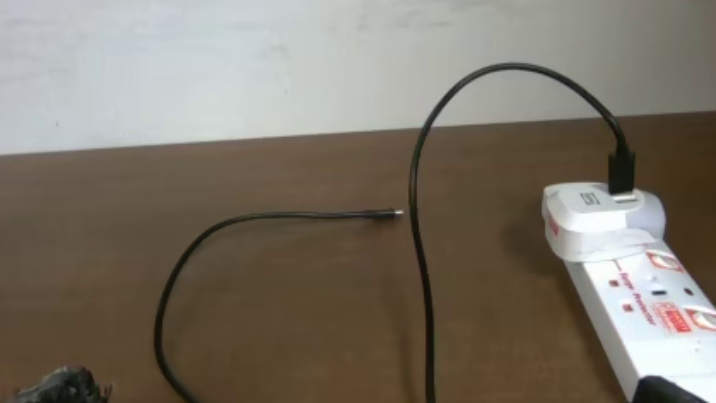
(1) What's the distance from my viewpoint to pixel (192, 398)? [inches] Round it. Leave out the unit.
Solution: 12
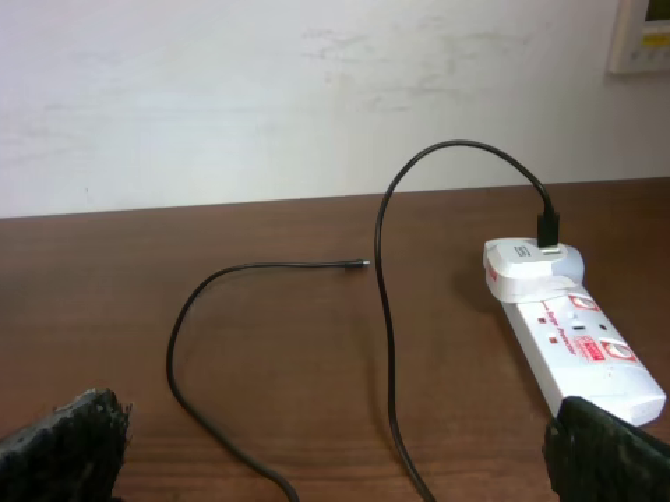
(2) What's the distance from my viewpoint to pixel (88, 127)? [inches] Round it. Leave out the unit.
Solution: 23
